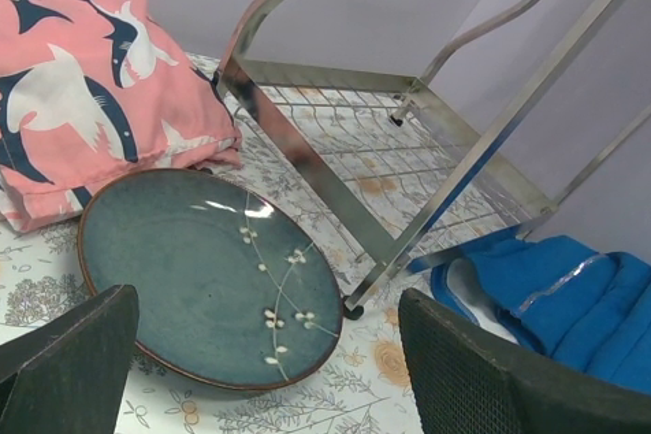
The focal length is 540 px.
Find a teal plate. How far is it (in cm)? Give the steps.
Location: (240, 295)
Edge pixels: (80, 224), (338, 335)
Size in pixels = √((338 − 80)² + (335 − 224)²) = 281 px
Physical size ≈ 20.5 cm
Distance from the camera = focal length × physical size / size in pixels = 540 × 20.5 / 281 = 39.4 cm
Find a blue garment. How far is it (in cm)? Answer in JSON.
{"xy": [633, 325], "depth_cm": 50.7}
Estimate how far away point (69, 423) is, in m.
0.102
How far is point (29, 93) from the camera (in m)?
0.395
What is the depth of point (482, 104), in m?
0.852
